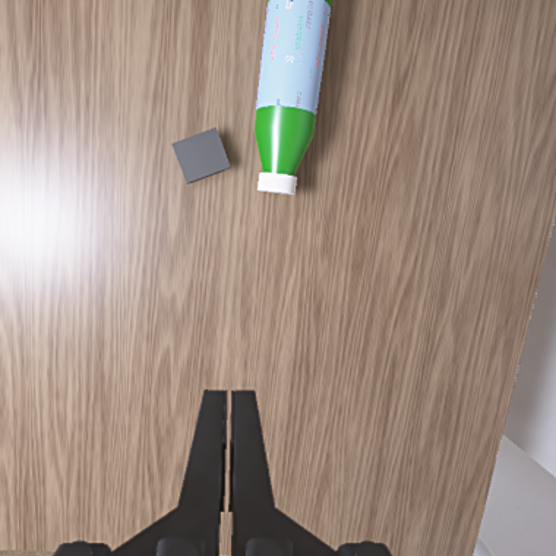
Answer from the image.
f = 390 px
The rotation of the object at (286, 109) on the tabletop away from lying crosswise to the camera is 83 degrees.
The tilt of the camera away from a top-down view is 14 degrees.
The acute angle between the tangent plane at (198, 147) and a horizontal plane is 0 degrees.
